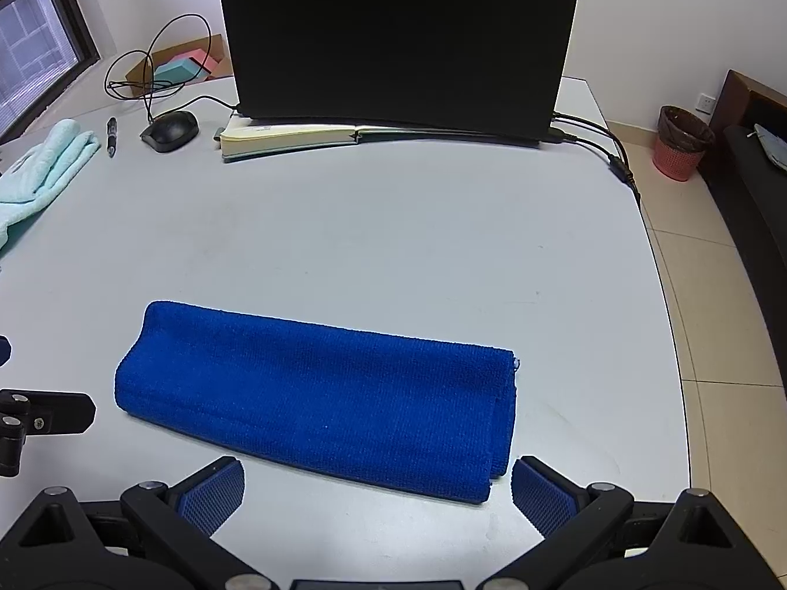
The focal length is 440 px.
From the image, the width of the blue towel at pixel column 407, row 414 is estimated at 8.4 cm.
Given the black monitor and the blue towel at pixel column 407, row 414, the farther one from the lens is the black monitor.
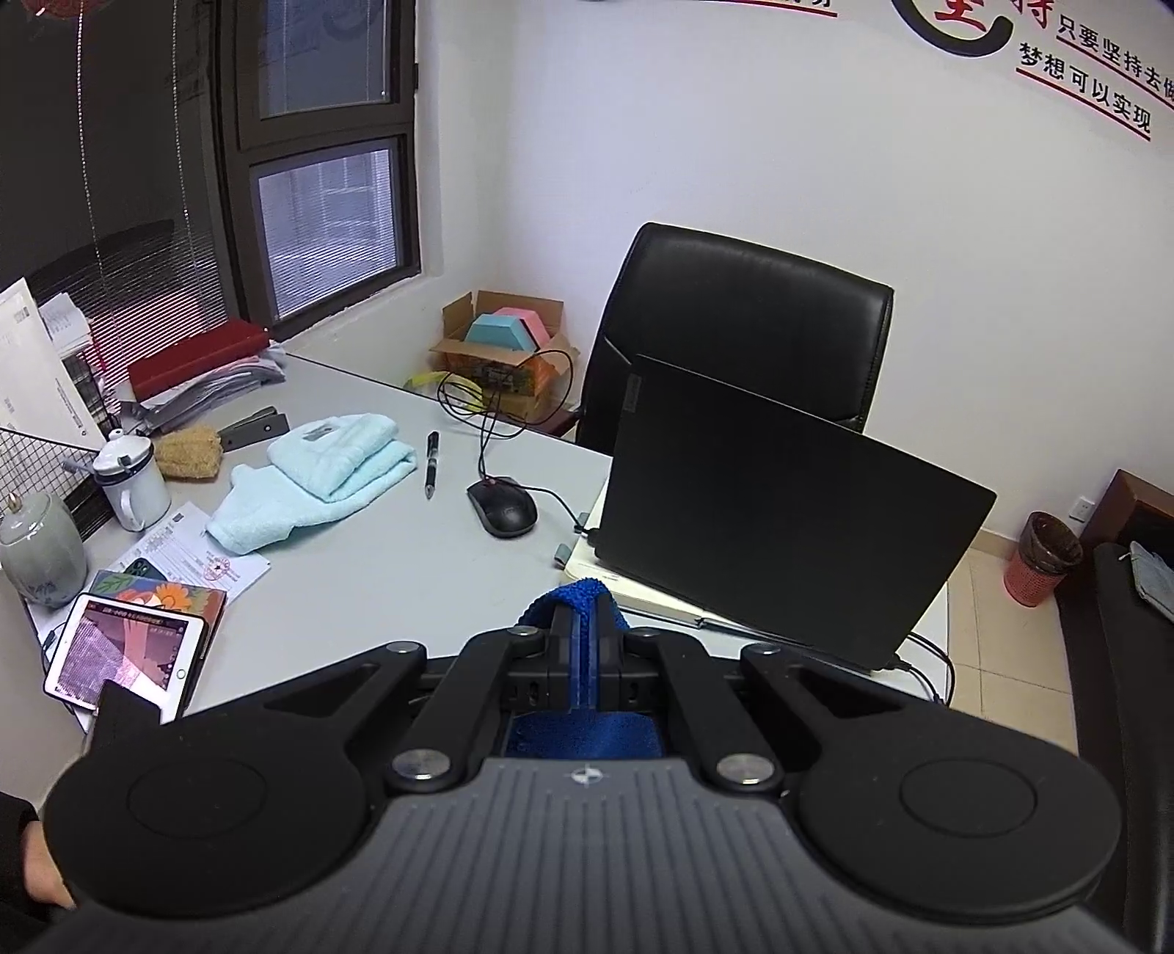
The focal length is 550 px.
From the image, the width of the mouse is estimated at 6.2 cm.
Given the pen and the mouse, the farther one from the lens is the pen.
